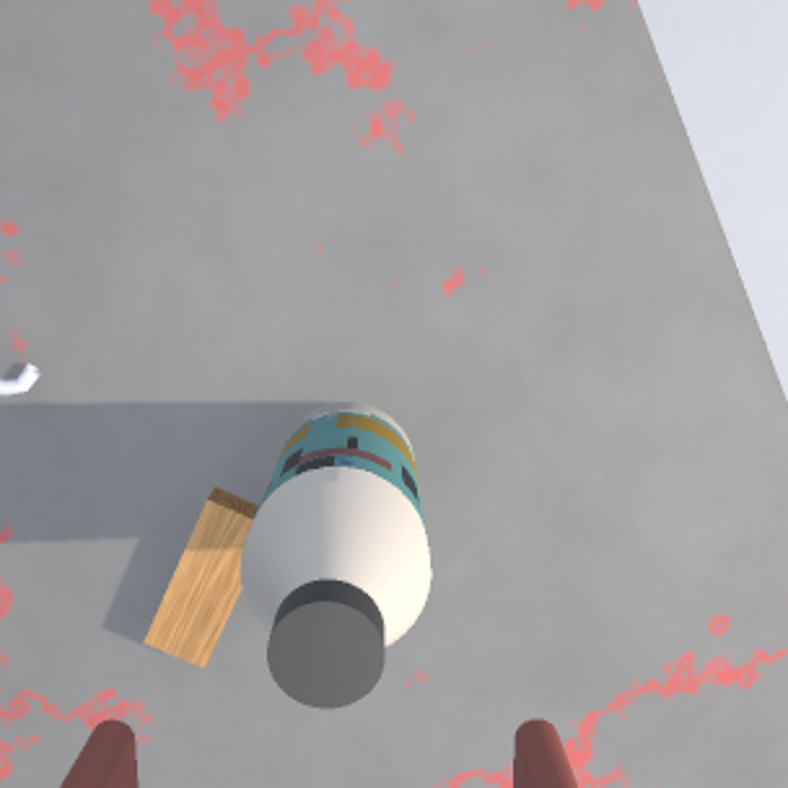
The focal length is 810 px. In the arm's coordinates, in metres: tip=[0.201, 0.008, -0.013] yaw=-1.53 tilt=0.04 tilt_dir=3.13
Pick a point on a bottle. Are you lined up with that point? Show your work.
Bottle: pixel (338, 553)
Spot straight below the gripper: (337, 637)
Offset right in the picture ≈ -0.001 m
Offset up in the picture ≈ 0.012 m
Picture right, in the arm's axes = (cos(yaw), sin(yaw)) = (cos(-1.53), sin(-1.53)) = (0.041, -0.999)
Picture up, in the arm's axes = (-sin(yaw), cos(yaw)) = (0.999, 0.041)
Move = offset right · picture right + offset up · picture up = -0.001 · (0.041, -0.999) + 0.012 · (0.999, 0.041) = (0.012, 0.001) m
Target = tip + move = (0.201, 0.008) + (0.012, 0.001) = (0.213, 0.009) m
Distance to move = √(0.012² + 0.001²) = 0.012 m
Lined up (within 0.02 m)? 0.012 < 0.02, so yes
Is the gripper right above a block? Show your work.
Block: pixel (203, 581)
Spot straight below the gripper: (337, 637)
Offset right in the picture ≈ -0.066 m
Offset up in the picture ≈ -0.052 m (as if seen from straight overhead; perspective puts the point's pixel above the landing spot)
Picture right, in the arm's axes = (cos(yaw), sin(yaw)) = (cos(-1.53), sin(-1.53)) = (0.041, -0.999)
Picture up, in the arm's axes = (-sin(yaw), cos(yaw)) = (0.999, 0.041)
Move = offset right · picture right + offset up · picture up = -0.066 · (0.041, -0.999) + (-0.052) · (0.999, 0.041) = (-0.055, 0.064) m
Target = tip + move = (0.201, 0.008) + (-0.055, 0.064) = (0.146, 0.072) m
Distance to move = √((-0.055)² + 0.064²) = 0.084 m
Lined up (within 0.02 m)? 0.084 ≥ 0.02, so no
